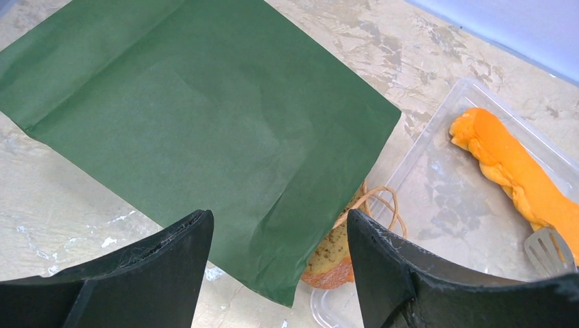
> How far does the green paper bag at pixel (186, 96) sit to either side of the jaws? In centimetres, please. Use signs: + is right.
-7.5
> how far forward must the claw go to be level with the tray at pixel (467, 225)
In centimetres, please.
10.9
> I'm aiming for the fake bread at pixel (481, 136): left or right from here?
right
> how far do the fingers have to go forward to get to the fake bread at pixel (481, 136)
In centimetres, please.
19.3
> quick check: the tray at pixel (467, 225) left or right of the tool tip
right
> how far forward along the approach axis is the green paper bag relative to the finger tips
In centimetres, please.
10.9
